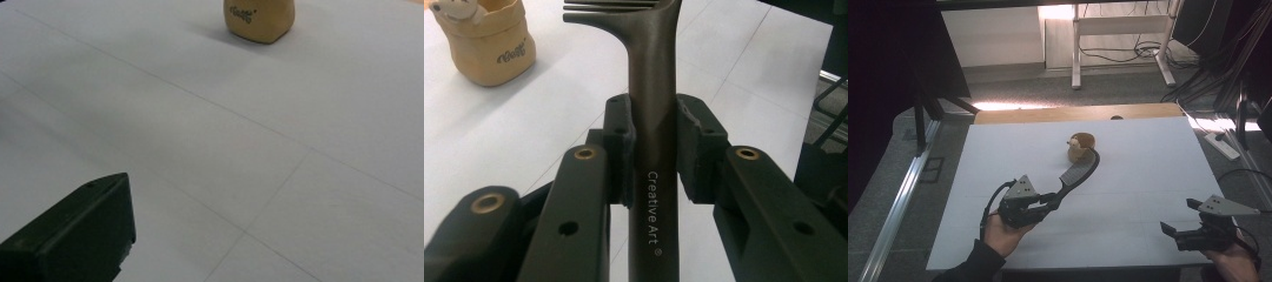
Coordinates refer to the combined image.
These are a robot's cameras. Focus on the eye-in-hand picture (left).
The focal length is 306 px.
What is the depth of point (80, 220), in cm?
6.5
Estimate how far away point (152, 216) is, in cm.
22.5
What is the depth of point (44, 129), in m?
0.289
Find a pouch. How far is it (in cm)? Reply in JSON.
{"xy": [259, 20], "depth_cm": 33.4}
